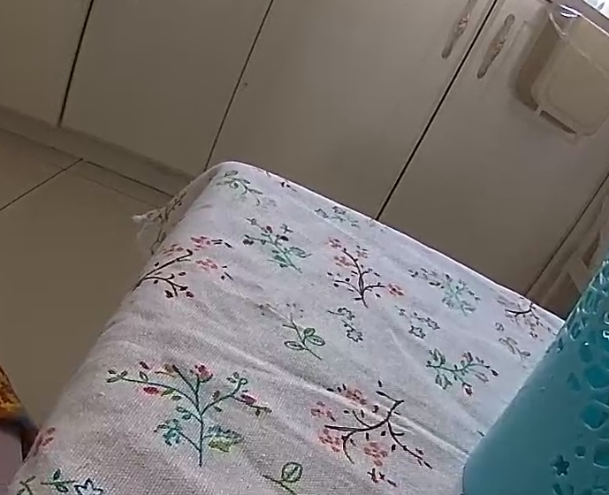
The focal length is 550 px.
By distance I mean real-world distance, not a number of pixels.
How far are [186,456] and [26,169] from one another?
111.0 centimetres

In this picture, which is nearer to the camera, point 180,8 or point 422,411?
point 422,411

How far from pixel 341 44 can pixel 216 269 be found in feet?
2.782

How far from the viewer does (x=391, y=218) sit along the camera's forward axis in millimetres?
1124

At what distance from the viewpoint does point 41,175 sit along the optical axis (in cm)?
108.6

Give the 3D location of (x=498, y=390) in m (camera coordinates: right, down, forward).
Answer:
(0.108, 0.075, 0.280)

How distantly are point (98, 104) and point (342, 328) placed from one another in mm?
1041

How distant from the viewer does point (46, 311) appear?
2.532 feet

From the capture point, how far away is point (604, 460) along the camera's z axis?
14.6 cm

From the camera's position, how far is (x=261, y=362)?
0.214 metres

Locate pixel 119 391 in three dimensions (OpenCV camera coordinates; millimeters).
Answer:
(-62, 47, 170)

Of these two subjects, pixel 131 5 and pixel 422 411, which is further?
pixel 131 5

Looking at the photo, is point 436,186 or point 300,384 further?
point 436,186

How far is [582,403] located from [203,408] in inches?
5.15

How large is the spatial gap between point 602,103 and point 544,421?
85.6cm

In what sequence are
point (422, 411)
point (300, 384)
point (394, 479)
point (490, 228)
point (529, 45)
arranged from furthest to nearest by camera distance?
point (490, 228)
point (529, 45)
point (422, 411)
point (300, 384)
point (394, 479)

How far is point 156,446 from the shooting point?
158 millimetres

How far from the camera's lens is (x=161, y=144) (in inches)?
44.93

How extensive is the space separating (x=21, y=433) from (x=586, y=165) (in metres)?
1.060

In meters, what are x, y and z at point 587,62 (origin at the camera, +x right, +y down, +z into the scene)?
(0.472, -0.335, 0.798)

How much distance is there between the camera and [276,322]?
24.0cm

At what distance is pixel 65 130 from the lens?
1157 millimetres

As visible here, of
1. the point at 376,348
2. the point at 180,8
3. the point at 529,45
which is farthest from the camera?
the point at 180,8
